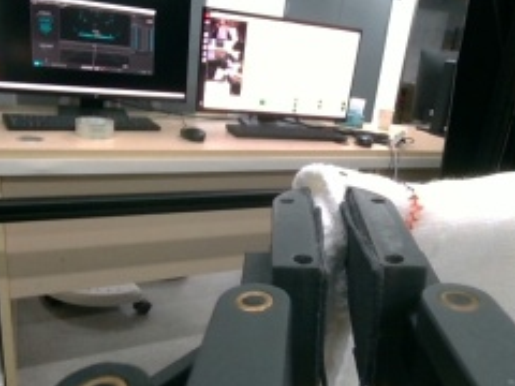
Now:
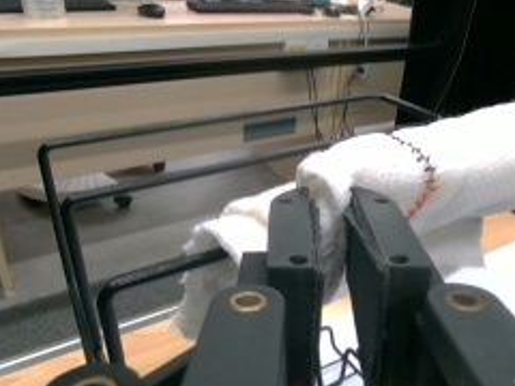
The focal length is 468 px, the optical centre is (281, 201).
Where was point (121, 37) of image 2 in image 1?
[162, 160]
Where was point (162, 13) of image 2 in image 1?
[202, 138]
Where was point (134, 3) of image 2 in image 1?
[177, 122]
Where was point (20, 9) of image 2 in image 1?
[73, 128]
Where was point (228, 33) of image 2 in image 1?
[263, 159]
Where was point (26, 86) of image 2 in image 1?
[66, 212]
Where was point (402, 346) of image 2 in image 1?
on the gripper
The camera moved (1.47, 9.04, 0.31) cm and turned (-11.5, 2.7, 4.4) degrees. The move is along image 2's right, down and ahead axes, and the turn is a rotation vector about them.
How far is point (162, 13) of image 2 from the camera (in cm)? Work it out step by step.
Same point in image 1: (202, 138)
Lens distortion: small
With the camera's turn undone = (202, 138) rotated by (11.5, -2.7, -4.4) degrees = (166, 45)
Disparity in y = 45 - 13 = 32 px
Pixels from centre = 45 - 201 = -156 px
Depth = (focal length · move down - pixels from centre · move ahead) / disparity = (468 · 9.04 - (-156) · 0.31) / 32 = (4230.72 - (-48.36)) / 32 = 4279.08 / 32 = 133.7 cm
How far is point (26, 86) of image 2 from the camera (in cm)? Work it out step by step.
Same point in image 1: (66, 212)
Lens distortion: small
With the camera's turn undone = (66, 212) rotated by (11.5, -2.7, -4.4) degrees = (34, 135)
Disparity in y = 135 - 86 = 49 px
Pixels from centre = 135 - 201 = -66 px
Depth = (focal length · move down - pixels from centre · move ahead) / disparity = (468 · 9.04 - (-66) · 0.31) / 49 = (4230.72 - (-20.46)) / 49 = 4251.18 / 49 = 86.8 cm
